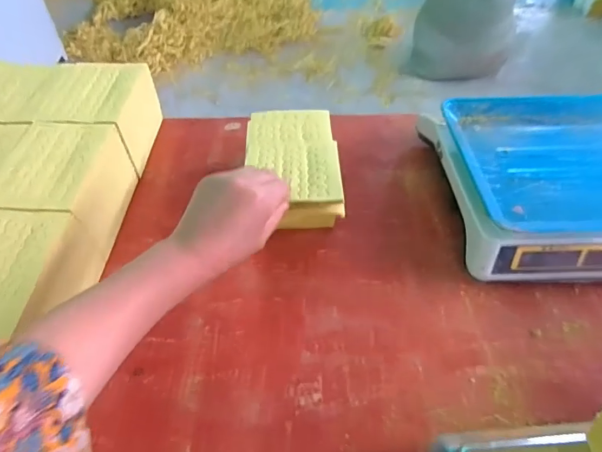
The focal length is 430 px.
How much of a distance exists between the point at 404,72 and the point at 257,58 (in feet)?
2.75

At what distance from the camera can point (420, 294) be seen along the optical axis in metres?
0.54

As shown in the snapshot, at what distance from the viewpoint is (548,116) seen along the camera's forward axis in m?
0.61

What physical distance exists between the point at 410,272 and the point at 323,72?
2069 mm

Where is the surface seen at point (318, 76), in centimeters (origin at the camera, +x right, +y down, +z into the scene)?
(9.5, -83.4, 239.4)

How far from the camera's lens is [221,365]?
1.554 feet

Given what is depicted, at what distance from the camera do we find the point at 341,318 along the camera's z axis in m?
0.51

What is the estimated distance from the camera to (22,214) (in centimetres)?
46.7

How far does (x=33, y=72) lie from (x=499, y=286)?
767mm

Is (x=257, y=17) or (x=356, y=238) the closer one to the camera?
(x=356, y=238)

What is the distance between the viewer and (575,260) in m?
0.51

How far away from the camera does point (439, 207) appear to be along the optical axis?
24.73 inches

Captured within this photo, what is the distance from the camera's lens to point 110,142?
22.01 inches

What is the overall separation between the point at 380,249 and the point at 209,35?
2354mm

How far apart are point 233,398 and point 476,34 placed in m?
2.19

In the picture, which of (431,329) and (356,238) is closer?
(431,329)

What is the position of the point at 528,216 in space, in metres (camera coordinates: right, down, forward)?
(0.251, -0.011, 0.491)

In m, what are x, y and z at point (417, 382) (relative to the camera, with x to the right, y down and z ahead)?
(0.124, 0.168, 0.468)

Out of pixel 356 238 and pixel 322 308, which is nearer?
pixel 322 308

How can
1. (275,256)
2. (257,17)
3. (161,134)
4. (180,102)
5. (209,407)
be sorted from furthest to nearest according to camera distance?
(257,17), (180,102), (161,134), (275,256), (209,407)

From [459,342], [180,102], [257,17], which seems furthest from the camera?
[257,17]

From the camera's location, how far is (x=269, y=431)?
431 mm

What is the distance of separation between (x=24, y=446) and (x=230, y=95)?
87.25 inches
